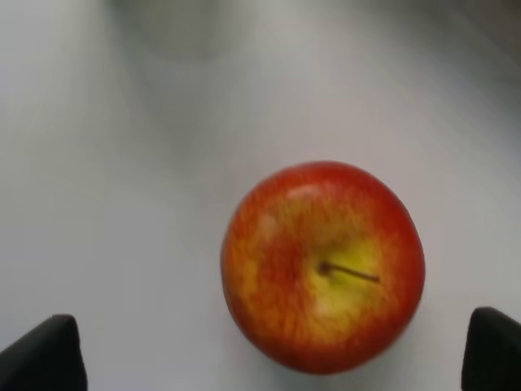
Are the gripper fingertips closer than 13 centimetres to the apple near column 323, row 265? True or false?
=> True.
